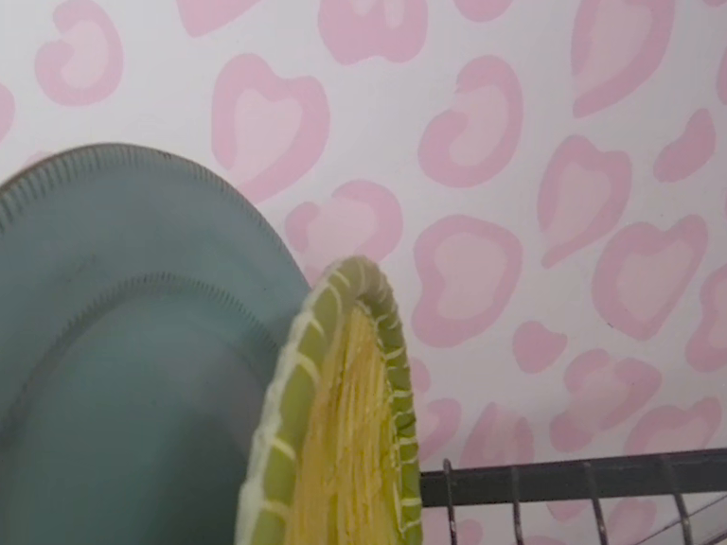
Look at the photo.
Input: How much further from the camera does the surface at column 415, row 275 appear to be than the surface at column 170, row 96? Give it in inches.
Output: 3.0 in
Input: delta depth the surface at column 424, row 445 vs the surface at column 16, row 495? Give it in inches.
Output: 11.9 in
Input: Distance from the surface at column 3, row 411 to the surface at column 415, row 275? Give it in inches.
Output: 11.0 in
